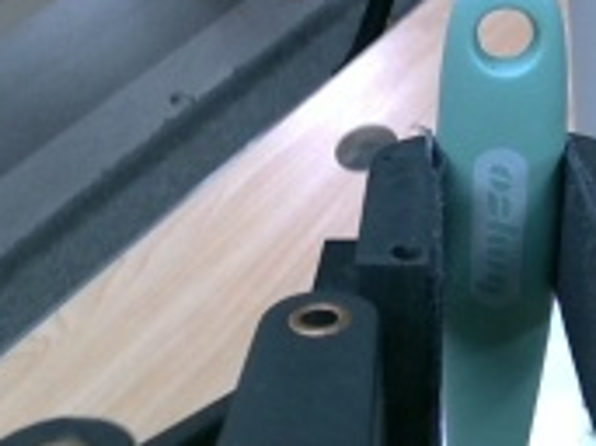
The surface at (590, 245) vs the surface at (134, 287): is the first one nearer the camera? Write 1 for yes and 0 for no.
1

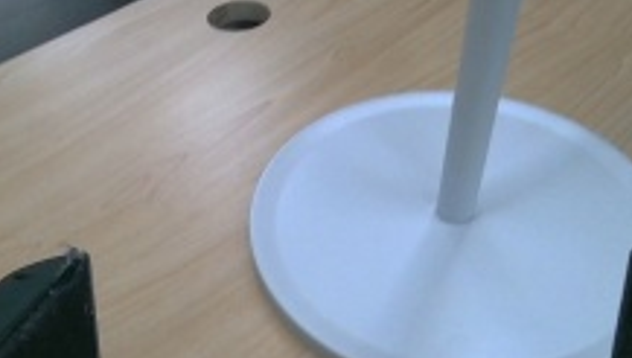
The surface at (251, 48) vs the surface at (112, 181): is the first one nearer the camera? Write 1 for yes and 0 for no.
0

